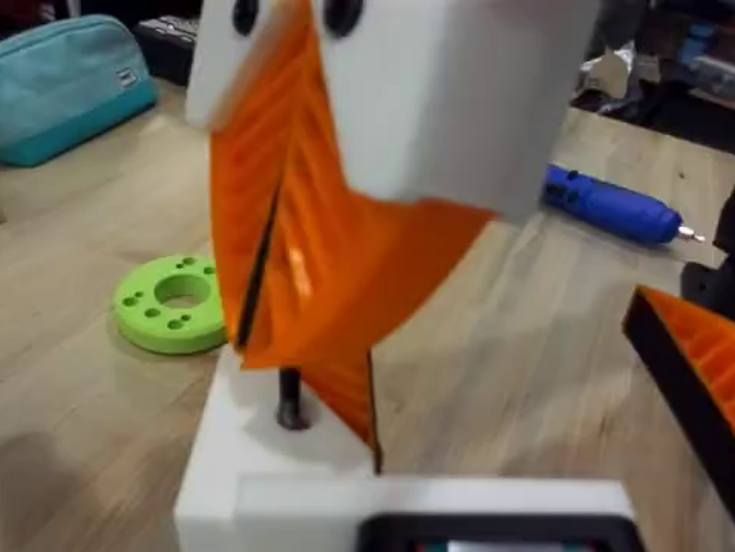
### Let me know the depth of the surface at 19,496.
281 mm.

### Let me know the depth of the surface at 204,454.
111 mm.

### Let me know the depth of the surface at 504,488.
96 mm.

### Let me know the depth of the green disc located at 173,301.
407 mm.

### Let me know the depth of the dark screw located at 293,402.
119 mm.

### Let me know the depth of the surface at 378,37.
92 mm.

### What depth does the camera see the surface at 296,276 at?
121 mm.

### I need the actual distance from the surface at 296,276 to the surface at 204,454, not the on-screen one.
41 mm.

